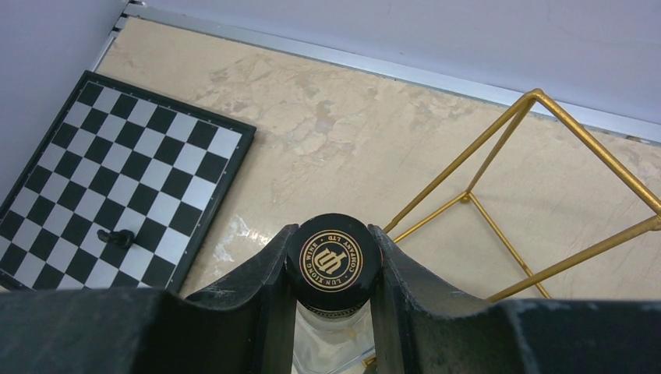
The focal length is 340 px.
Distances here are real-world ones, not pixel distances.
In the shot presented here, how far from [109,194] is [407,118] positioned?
0.40 m

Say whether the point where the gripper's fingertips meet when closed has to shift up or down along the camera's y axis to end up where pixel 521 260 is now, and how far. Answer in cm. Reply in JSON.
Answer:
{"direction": "down", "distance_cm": 4.3}

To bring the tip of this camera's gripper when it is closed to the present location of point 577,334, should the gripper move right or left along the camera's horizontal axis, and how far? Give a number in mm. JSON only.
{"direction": "right", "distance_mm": 24}

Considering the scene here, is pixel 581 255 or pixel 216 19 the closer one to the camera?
pixel 581 255

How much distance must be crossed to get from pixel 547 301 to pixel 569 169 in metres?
0.40

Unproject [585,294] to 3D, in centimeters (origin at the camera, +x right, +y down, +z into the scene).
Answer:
(24.5, 10.1, 33.0)

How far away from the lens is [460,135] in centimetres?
39.7

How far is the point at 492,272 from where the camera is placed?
13.81 inches

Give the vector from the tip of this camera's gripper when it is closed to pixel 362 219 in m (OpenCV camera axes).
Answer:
(0.032, 0.006, 0.244)

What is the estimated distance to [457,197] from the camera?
372mm

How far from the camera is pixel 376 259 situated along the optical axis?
10.3cm

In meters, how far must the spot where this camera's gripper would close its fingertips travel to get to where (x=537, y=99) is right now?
0.14

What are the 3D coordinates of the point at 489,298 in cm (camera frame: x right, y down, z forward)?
(15.5, 10.9, 34.3)

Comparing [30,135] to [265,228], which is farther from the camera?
[30,135]

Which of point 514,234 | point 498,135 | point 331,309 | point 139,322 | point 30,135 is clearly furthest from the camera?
point 30,135

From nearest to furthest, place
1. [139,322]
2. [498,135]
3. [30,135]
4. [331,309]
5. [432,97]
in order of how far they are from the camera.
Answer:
[139,322], [331,309], [498,135], [432,97], [30,135]

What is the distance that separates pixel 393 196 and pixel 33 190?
0.50 metres

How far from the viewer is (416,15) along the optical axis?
1.213 ft

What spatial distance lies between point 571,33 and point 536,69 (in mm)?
57

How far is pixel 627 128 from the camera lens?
36.5 cm

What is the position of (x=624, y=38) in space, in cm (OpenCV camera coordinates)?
(25.8, -13.7, 30.0)

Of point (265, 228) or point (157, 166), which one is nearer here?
point (265, 228)

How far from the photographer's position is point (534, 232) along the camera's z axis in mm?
354

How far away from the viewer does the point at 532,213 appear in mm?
359

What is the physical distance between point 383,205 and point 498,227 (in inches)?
4.92

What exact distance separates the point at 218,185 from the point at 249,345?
0.38 meters

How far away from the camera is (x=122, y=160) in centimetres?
45.4
